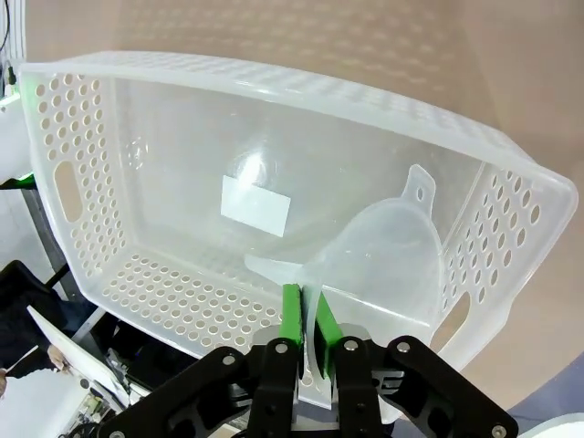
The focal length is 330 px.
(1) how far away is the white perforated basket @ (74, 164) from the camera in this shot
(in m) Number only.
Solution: 0.195
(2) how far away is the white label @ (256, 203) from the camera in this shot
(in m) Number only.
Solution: 0.232
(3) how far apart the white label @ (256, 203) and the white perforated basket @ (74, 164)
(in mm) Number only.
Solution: 137
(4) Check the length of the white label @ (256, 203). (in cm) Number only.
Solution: 5.1
